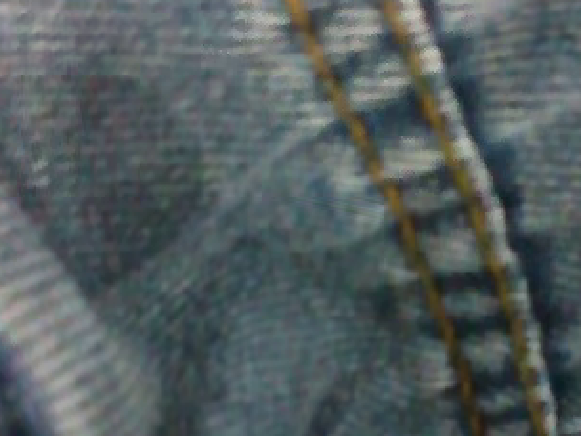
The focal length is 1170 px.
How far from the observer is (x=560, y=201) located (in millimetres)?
112

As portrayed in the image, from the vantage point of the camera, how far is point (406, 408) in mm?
114

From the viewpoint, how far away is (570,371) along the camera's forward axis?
4.41 inches

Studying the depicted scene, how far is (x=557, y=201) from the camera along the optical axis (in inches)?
4.41

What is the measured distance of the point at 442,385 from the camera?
0.114 meters
